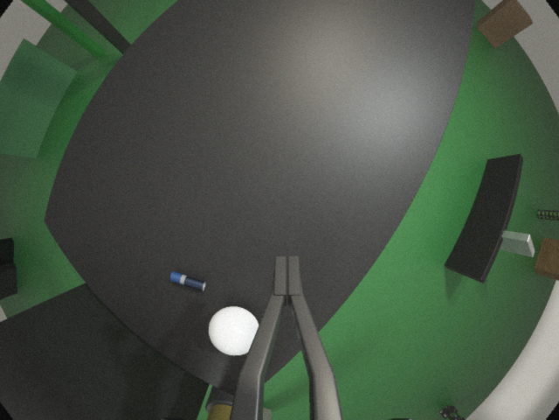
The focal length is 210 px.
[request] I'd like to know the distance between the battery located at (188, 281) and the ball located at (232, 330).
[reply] 3.6 inches
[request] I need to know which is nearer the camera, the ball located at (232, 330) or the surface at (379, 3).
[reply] The ball located at (232, 330)
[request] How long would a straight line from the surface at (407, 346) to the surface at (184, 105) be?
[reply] 63.8 inches
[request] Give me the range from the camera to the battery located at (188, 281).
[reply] 10.0 inches
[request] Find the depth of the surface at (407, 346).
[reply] 39.5 inches
